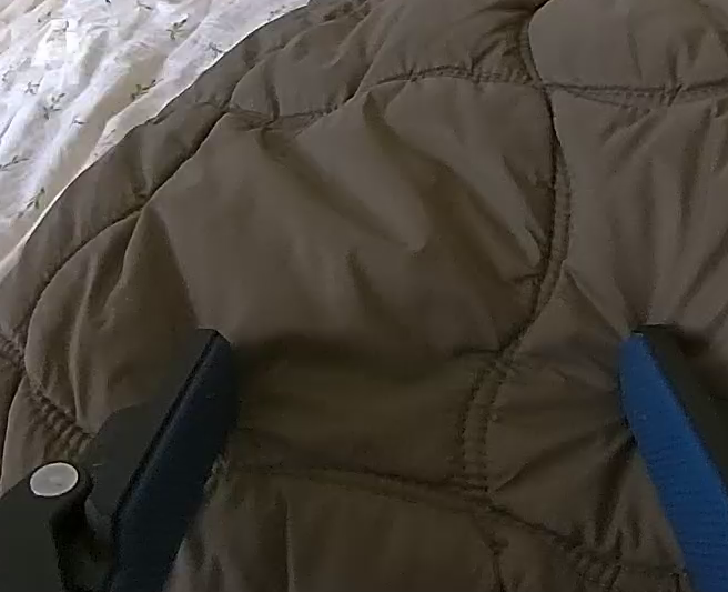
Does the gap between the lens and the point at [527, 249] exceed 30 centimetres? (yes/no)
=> No.
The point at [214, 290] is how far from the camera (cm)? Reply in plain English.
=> Measured from the camera, the point at [214, 290] is 13.4 centimetres away.
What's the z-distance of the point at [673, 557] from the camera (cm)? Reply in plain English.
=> The camera sees the point at [673, 557] at a depth of 9.6 centimetres.
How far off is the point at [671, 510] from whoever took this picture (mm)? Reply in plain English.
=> Relative to the camera, the point at [671, 510] sits at a depth of 86 millimetres.
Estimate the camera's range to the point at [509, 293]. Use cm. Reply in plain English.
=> The estimated depth of the point at [509, 293] from the camera is 12.5 centimetres.
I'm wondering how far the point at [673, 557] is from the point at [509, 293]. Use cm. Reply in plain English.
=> Between the point at [509, 293] and the point at [673, 557], the distance is 5.6 centimetres.
